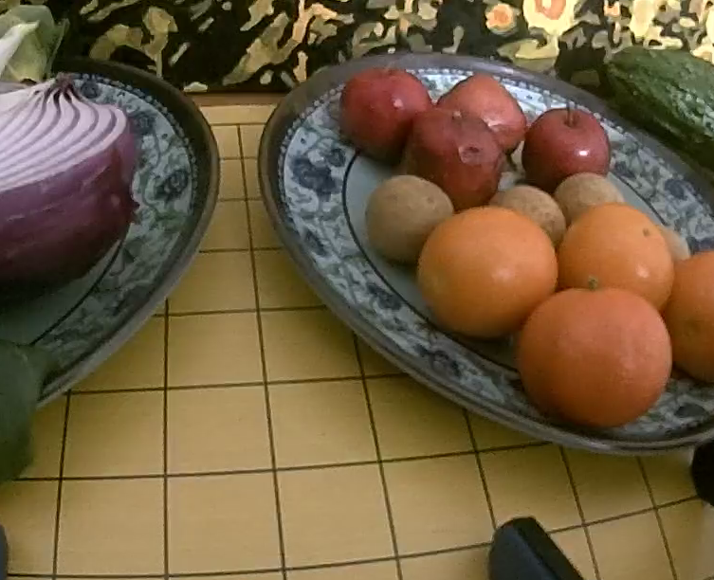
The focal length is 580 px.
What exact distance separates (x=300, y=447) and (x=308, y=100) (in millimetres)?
118

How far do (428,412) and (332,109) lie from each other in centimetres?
11.1

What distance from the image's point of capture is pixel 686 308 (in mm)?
135

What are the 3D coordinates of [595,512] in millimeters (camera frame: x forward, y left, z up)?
(125, -60, -51)

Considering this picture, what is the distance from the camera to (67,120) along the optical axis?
0.370 ft

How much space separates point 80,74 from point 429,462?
0.184m

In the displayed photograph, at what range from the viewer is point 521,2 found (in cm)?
22.1

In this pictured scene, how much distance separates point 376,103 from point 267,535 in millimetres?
127

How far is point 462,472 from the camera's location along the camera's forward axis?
127 mm

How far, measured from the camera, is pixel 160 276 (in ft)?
0.427

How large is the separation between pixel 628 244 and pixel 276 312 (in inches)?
3.62

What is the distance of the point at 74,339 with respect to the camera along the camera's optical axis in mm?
121

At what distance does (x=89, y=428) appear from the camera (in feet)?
0.388

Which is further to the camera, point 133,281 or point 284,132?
point 284,132

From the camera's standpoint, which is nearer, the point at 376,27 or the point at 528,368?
the point at 528,368

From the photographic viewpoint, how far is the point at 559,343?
11.4 cm

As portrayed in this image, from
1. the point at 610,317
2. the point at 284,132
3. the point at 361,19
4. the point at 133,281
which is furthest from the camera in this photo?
the point at 361,19

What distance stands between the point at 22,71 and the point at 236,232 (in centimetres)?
9.0

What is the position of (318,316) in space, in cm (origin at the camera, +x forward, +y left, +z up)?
(15.1, 1.0, -0.7)

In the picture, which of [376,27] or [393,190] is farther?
[376,27]

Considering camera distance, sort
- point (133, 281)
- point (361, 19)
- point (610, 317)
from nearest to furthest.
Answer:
1. point (610, 317)
2. point (133, 281)
3. point (361, 19)

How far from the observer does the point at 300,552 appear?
10.9 cm

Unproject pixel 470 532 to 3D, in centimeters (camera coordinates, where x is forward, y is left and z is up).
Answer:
(11.8, -2.7, -5.2)
